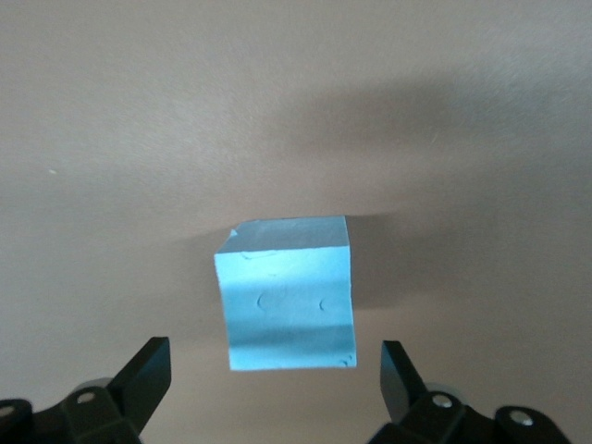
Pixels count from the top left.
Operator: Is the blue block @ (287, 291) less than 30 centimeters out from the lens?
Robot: Yes
